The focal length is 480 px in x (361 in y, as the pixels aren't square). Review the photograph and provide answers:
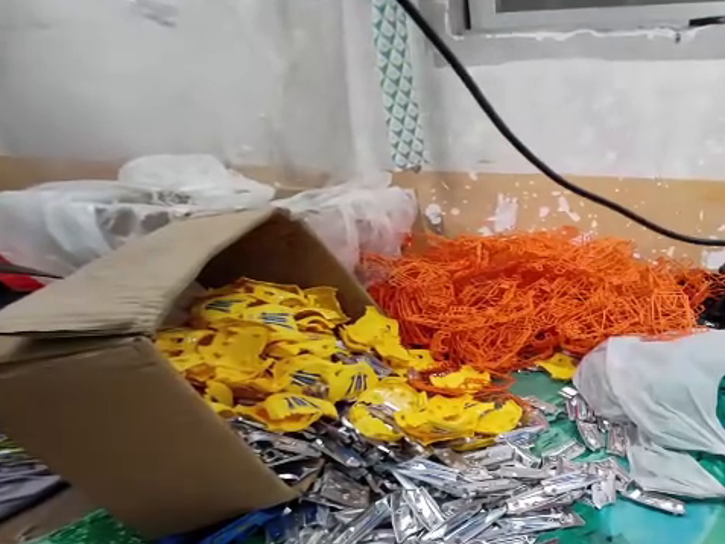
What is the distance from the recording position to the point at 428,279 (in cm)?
74.0

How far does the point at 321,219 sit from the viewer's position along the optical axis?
0.746 meters

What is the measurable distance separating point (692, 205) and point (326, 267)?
638 millimetres

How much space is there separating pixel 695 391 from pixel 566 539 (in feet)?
0.784

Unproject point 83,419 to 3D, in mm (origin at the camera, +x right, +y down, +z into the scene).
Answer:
(-189, 145, 436)

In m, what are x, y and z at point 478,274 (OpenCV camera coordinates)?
(0.173, -0.003, 0.792)

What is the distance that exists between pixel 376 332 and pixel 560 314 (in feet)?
0.851

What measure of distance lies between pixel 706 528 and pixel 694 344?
0.858 ft

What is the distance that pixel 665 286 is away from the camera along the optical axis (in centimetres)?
61.5

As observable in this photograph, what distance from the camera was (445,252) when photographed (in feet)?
2.875

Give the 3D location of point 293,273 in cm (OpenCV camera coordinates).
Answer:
(-7.8, 0.6, 69.5)

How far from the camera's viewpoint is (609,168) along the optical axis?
86.1 cm

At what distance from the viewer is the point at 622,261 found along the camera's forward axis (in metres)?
0.684

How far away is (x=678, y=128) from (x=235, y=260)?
71.8 cm

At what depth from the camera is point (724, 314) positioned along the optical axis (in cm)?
59.1

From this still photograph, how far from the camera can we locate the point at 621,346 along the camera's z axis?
0.533 metres

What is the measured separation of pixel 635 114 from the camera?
796 millimetres
